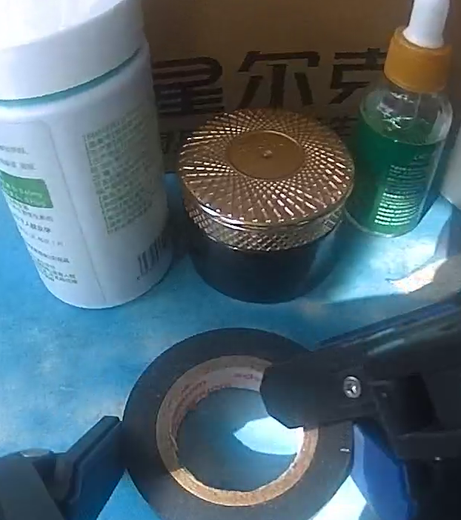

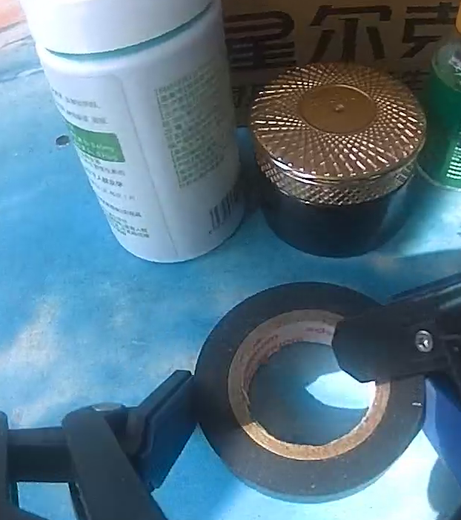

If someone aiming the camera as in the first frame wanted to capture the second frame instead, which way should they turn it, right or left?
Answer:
Left
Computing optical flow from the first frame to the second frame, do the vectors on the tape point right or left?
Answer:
Right
